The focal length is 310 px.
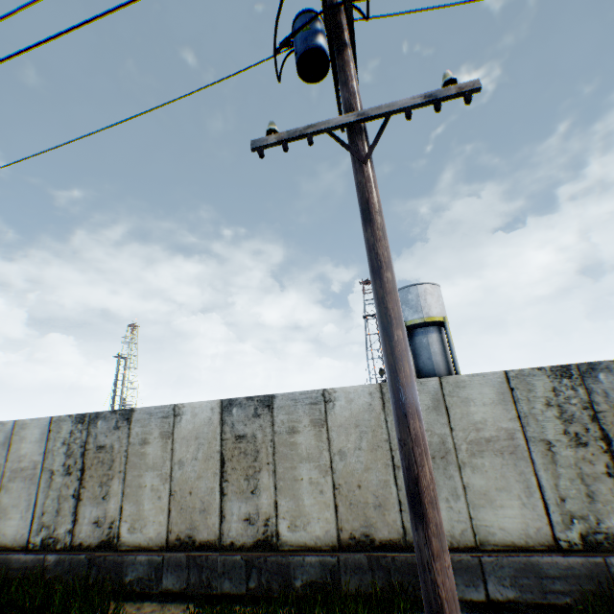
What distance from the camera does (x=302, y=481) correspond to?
247 inches

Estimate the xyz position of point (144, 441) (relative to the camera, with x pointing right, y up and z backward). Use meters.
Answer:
(-3.89, -3.23, -7.35)

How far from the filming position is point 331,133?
324 cm

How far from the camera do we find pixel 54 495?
745 centimetres

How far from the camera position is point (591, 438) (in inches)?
213

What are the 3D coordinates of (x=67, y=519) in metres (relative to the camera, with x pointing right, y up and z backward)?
(-5.60, -4.97, -7.18)

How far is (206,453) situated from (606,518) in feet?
24.4

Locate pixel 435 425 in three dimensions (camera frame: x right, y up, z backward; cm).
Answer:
(252, -233, -605)

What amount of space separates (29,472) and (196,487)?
476 cm

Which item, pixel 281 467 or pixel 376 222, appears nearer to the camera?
pixel 376 222

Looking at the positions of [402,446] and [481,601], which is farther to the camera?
[481,601]

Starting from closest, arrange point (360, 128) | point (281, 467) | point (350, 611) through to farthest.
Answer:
point (360, 128)
point (350, 611)
point (281, 467)

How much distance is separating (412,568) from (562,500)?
2.84 metres

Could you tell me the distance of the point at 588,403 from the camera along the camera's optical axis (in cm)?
559

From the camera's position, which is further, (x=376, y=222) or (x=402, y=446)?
(x=376, y=222)

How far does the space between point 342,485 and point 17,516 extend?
8.04 m

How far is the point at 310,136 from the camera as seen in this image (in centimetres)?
322

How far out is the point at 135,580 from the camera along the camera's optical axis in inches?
251

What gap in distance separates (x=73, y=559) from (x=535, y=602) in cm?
910

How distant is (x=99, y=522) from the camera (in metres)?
6.99

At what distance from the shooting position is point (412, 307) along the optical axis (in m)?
24.3

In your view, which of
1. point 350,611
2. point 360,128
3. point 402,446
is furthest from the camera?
point 350,611

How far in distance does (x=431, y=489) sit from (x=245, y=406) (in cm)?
556
